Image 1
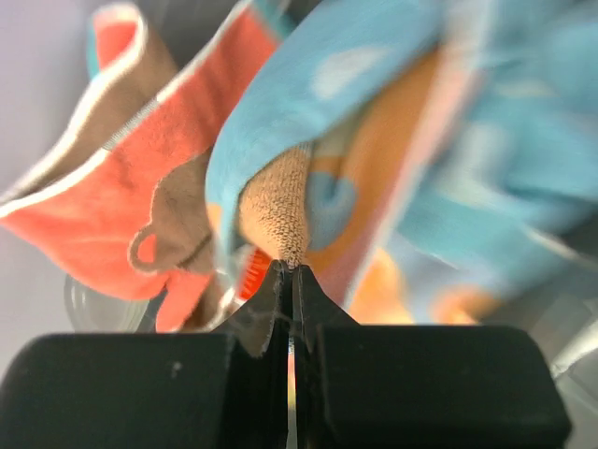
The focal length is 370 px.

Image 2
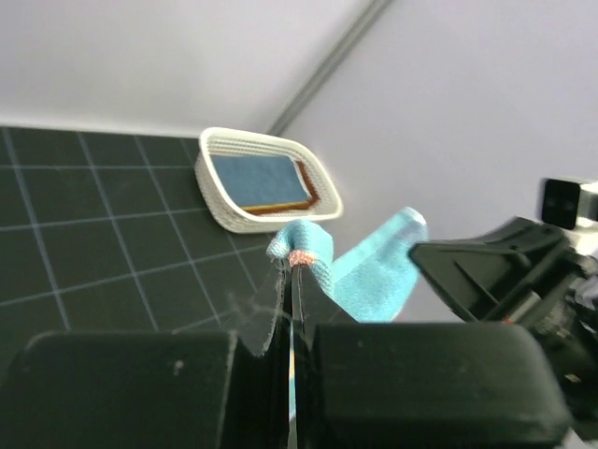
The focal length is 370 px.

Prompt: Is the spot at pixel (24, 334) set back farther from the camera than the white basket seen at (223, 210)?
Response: No

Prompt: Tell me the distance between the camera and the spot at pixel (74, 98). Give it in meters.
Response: 0.626

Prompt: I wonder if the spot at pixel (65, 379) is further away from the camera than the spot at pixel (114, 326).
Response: No

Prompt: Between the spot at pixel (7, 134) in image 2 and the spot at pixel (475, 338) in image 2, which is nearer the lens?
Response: spot at pixel (475, 338) in image 2

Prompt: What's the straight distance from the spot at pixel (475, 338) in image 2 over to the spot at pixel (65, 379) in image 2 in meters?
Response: 0.037

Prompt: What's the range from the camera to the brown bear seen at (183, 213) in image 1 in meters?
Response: 0.282

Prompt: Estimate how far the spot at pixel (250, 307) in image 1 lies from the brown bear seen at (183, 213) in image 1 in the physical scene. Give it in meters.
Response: 0.203

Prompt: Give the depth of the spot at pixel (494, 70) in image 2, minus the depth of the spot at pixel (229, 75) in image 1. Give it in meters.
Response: 0.417

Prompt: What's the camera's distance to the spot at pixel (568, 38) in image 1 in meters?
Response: 0.186

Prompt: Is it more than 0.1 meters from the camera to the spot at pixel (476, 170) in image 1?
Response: Yes

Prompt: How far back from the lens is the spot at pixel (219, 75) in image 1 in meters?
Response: 0.258

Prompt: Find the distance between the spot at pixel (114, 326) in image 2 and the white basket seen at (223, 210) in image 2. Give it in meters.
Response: 0.283

